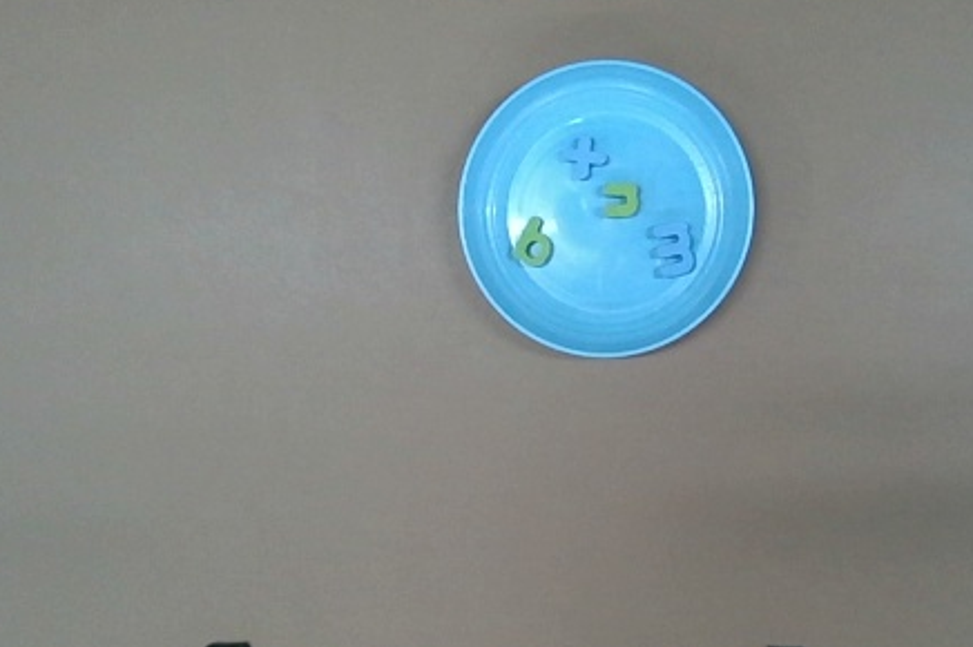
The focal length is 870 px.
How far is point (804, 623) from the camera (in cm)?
62.3
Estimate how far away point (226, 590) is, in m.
0.643
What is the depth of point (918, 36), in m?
0.589
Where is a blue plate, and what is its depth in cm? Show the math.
Pixel: (608, 186)
Endpoints: (458, 208), (753, 208)
Apparent size = 753 - 458 = 295 px
Physical size ≈ 20.0 cm
Depth = focal length × physical size / apparent size = 870 × 20.0 / 295 = 59.0 cm
